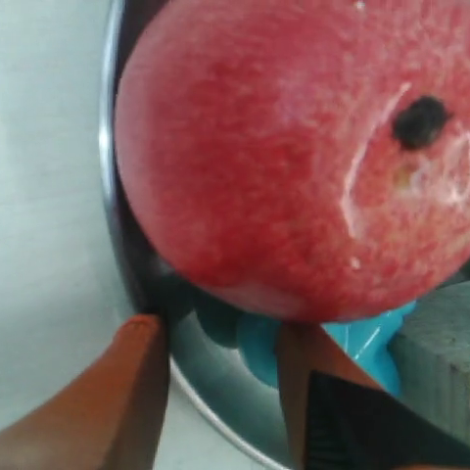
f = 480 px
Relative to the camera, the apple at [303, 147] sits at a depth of 7.2 centimetres.
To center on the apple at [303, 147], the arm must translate right.
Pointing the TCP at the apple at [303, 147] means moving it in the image up.
